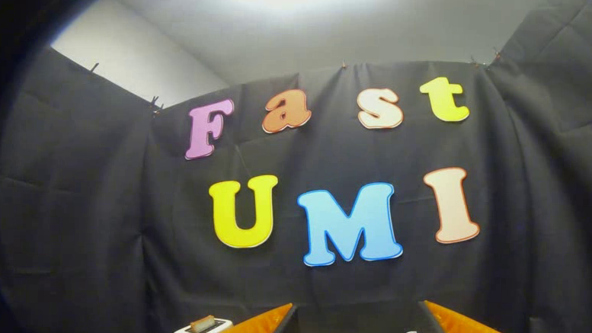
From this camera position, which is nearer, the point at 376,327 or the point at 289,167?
the point at 376,327

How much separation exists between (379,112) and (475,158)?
1.395 ft

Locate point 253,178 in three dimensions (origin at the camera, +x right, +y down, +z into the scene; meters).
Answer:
(-0.166, 0.049, 0.957)

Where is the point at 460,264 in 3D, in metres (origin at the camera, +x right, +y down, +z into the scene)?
(0.543, 0.370, 0.640)

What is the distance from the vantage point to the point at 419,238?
0.72 meters

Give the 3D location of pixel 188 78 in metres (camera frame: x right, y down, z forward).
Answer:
(-1.068, -0.978, 2.088)

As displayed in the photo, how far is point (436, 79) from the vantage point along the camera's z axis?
940 millimetres

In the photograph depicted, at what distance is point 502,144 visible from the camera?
0.72 m

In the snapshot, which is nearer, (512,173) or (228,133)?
(512,173)

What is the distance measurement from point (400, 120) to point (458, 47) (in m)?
0.92

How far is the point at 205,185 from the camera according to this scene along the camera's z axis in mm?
1002

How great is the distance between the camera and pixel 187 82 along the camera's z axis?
2.07m

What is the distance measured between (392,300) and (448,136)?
2.405 ft

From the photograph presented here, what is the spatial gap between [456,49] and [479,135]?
2.749 feet

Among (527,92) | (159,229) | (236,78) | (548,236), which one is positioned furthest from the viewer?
(236,78)

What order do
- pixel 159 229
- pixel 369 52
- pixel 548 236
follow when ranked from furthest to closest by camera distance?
pixel 369 52, pixel 159 229, pixel 548 236

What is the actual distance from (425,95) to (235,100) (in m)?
0.85

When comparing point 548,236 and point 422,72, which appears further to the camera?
point 422,72

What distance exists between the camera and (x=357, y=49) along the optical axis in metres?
1.58

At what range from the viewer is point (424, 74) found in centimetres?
97.8

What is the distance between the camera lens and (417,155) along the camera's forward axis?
82.9 cm

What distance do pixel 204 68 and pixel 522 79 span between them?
2.63 meters

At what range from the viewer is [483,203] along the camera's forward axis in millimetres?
688
